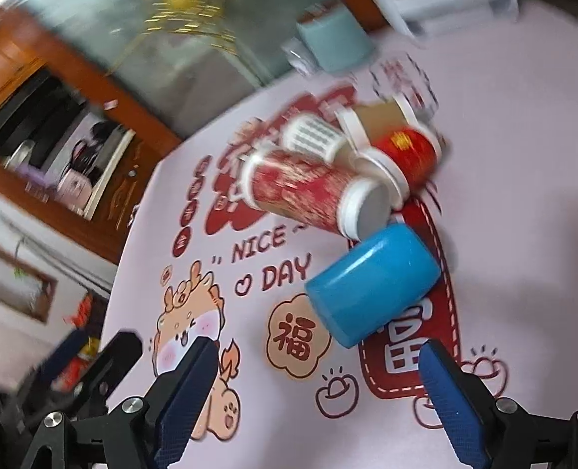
Operator: what is distance between the surface at (x=455, y=81) and the blue cup @ (x=374, y=285)
Answer in millimeters. Answer in JSON.
Robot: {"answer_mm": 352}
Operator: whether the surface at (x=302, y=405) is farther from the viewer than the blue cup @ (x=374, y=285)
Answer in JSON.
Robot: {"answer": true}
Operator: Report the depth value at the surface at (x=153, y=462). Answer in millimeters. Answer in JSON.
Robot: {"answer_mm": 59}
Operator: If I'm looking through this camera, how far away is the surface at (x=455, y=81), in millimeters? Answer in JSON.
Robot: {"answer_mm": 367}
